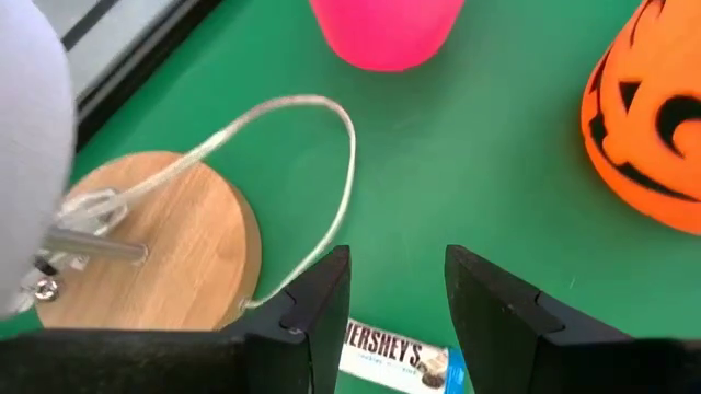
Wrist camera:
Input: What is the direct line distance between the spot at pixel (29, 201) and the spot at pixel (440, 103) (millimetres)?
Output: 248 millimetres
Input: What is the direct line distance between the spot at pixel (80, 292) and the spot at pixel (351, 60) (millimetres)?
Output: 240 millimetres
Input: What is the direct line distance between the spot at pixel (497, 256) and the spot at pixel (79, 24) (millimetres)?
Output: 390 millimetres
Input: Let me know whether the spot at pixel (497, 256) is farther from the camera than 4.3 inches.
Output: yep
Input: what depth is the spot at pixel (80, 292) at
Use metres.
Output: 0.209 metres
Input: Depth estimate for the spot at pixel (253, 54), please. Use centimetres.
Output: 29.1 centimetres
